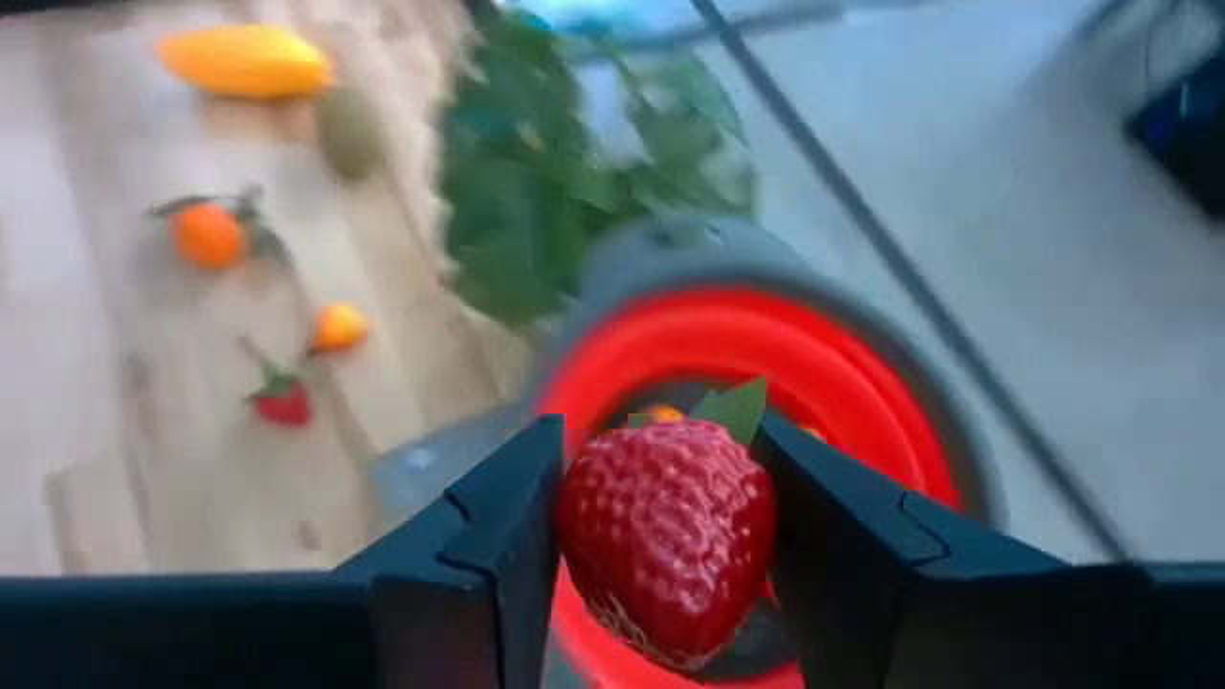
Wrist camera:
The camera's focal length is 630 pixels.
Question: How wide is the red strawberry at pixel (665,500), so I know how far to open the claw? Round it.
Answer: 0.03 m.

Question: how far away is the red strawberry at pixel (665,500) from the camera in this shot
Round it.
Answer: 0.08 m.

